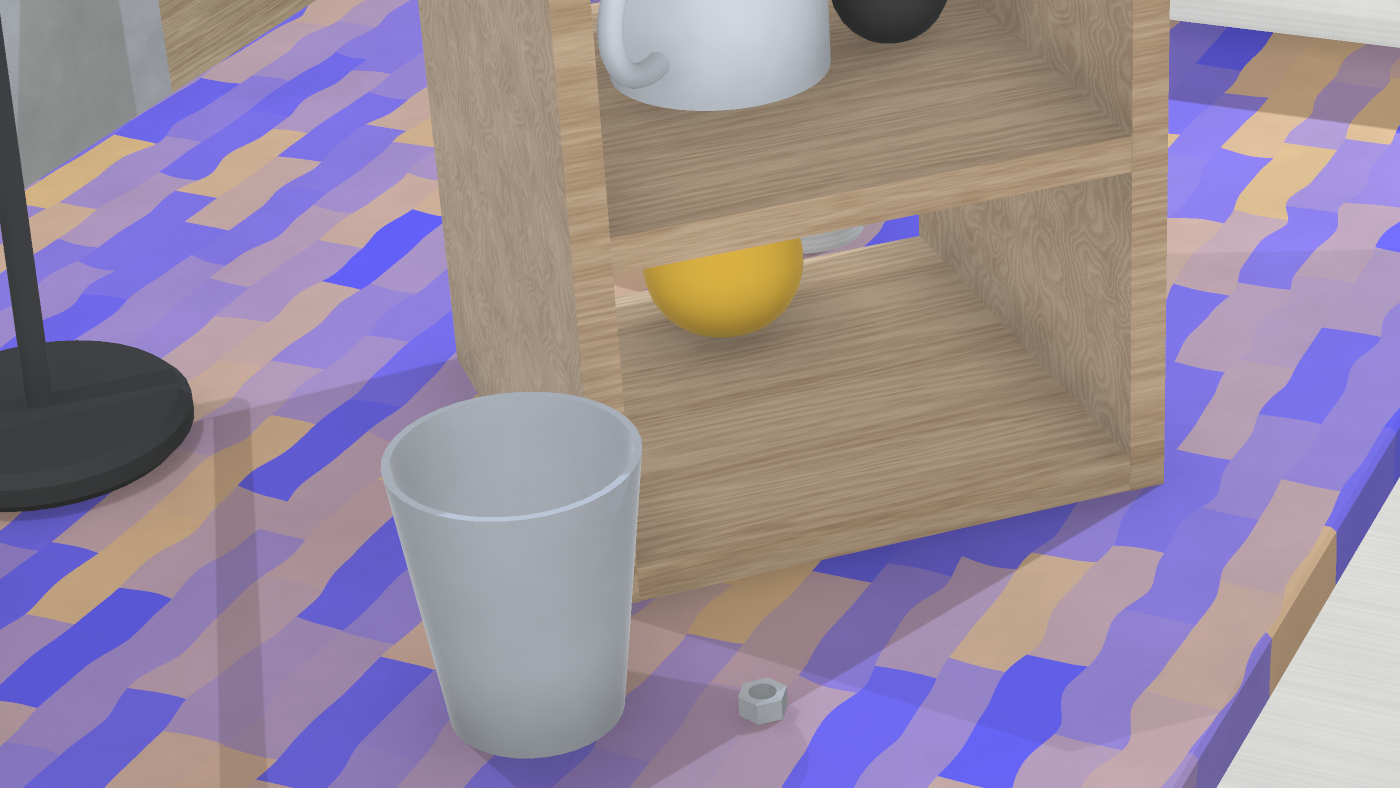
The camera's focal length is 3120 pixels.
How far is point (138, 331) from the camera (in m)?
1.434
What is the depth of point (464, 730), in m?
1.123
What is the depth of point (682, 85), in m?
1.224
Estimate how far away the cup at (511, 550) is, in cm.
112.3
